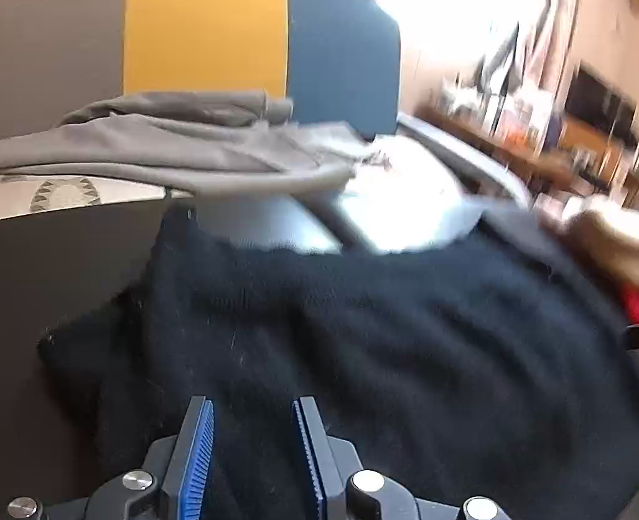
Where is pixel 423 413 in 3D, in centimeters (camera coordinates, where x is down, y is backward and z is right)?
(7.8, -18.4, 5.7)

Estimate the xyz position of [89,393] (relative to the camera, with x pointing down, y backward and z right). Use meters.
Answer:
(0.062, -0.150, -0.108)

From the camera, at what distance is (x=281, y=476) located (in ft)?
0.460

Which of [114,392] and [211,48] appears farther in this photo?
[211,48]

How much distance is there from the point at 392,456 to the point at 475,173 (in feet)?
2.913

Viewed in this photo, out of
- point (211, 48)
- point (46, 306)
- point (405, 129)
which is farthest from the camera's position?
point (405, 129)

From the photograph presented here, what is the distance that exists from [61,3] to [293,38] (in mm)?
546

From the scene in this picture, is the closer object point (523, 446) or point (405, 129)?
point (523, 446)

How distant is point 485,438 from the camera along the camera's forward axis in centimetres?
18.0

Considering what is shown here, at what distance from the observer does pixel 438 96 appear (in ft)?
4.681

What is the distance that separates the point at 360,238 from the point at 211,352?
0.696 feet

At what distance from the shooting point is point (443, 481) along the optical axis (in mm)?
156

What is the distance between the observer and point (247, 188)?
62.5 centimetres

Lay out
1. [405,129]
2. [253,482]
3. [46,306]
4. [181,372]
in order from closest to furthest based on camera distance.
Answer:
[253,482] → [181,372] → [46,306] → [405,129]

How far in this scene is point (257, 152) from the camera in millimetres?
680

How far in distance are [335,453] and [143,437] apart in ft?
0.292

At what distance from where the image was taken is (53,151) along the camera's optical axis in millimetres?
510

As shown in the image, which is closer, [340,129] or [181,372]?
[181,372]

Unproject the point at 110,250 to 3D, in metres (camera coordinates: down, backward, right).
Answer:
(-0.010, -0.262, -0.159)

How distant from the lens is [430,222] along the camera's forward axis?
433mm

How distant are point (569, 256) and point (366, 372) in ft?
1.618

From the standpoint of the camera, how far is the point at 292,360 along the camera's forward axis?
195 mm

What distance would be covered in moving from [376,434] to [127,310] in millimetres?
149
